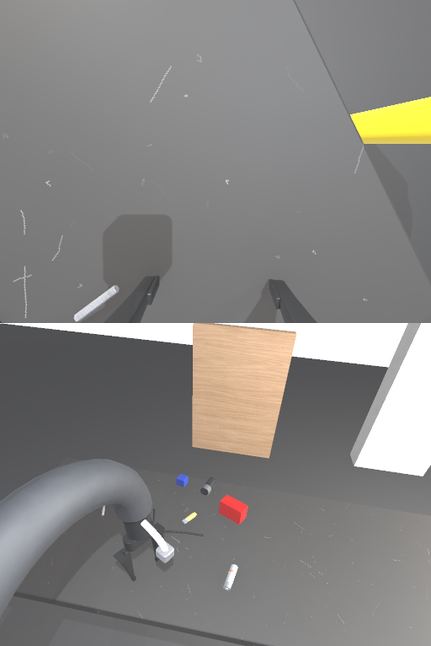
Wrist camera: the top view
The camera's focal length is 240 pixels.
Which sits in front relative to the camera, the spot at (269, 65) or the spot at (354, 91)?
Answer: That would be the spot at (269, 65).
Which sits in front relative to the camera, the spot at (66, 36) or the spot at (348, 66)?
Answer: That would be the spot at (66, 36).
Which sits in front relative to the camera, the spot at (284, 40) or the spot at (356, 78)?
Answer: That would be the spot at (284, 40).
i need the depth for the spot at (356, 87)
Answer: Its depth is about 0.778 m.
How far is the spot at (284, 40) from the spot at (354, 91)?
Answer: Roughly 0.781 m.
